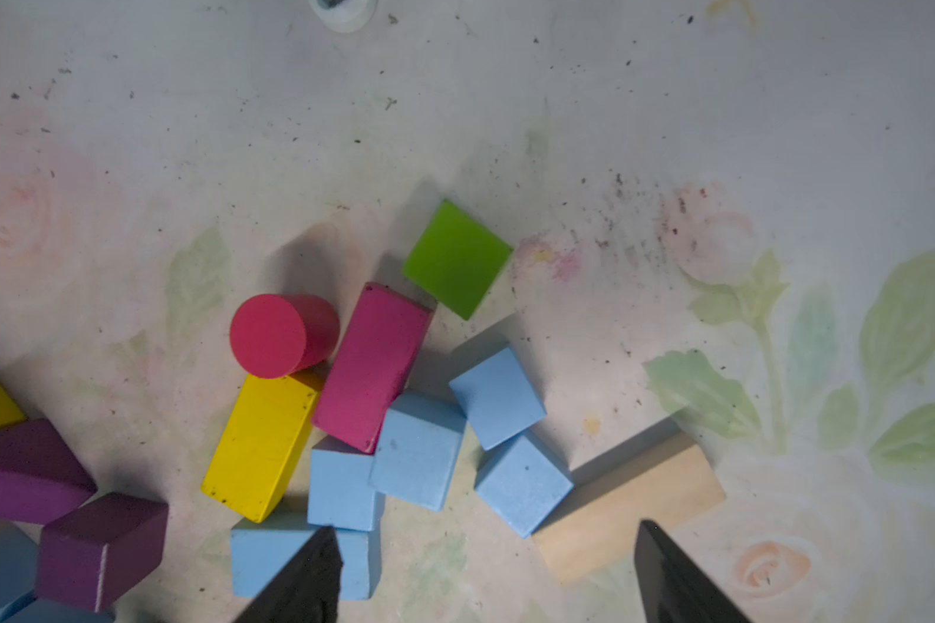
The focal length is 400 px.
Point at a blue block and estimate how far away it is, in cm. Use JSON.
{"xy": [526, 484], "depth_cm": 15.9}
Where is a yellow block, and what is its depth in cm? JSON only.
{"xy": [266, 433], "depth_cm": 16.4}
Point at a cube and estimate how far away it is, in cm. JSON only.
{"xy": [494, 391], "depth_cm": 15.8}
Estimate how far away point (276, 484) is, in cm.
16.5
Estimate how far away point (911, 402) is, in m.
0.162
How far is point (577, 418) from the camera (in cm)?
17.1
